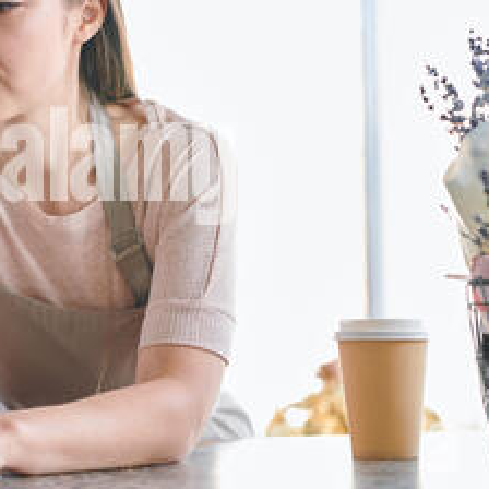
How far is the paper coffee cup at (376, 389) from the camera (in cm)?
97.8
